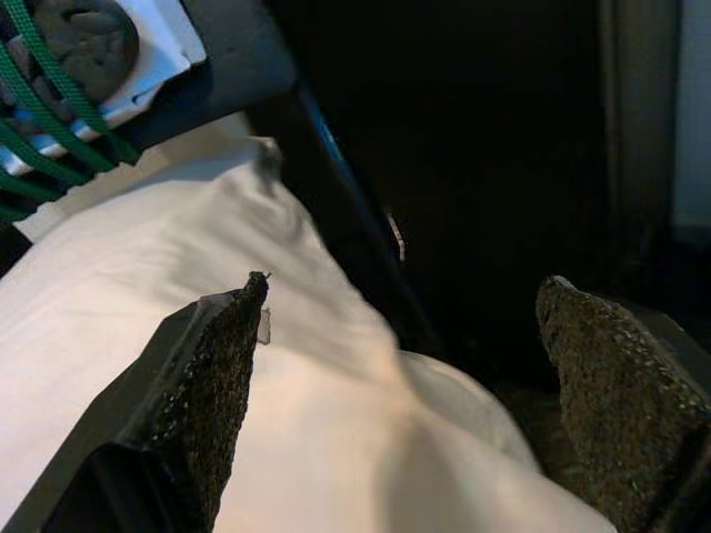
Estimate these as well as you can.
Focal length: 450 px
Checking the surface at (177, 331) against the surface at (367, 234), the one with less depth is the surface at (177, 331).
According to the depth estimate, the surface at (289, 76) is 35.7 centimetres from the camera.
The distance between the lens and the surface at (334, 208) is 40.5 centimetres.
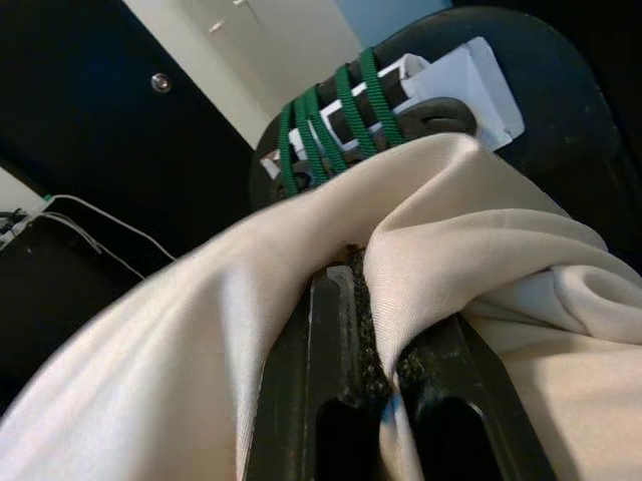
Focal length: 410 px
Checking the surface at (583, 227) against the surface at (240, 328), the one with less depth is the surface at (240, 328).
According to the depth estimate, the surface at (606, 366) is 7.2 centimetres from the camera.
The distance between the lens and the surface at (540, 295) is 8.3 centimetres.
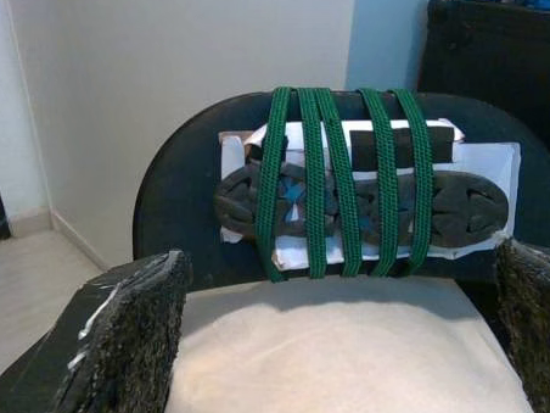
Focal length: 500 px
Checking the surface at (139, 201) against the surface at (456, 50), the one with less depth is the surface at (139, 201).
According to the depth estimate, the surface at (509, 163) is 43.8 centimetres from the camera.
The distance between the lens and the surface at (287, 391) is 38.6 centimetres.
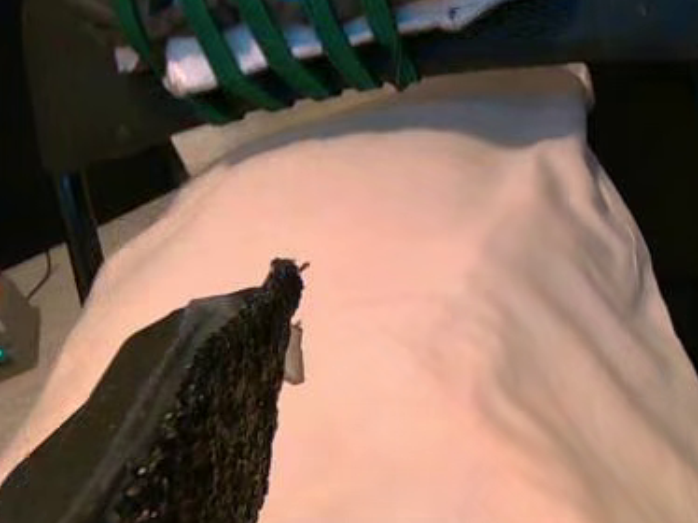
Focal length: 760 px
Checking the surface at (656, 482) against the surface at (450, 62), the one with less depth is the surface at (656, 482).
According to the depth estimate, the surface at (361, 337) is 27.4 centimetres from the camera.
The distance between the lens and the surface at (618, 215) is 38.9 centimetres.
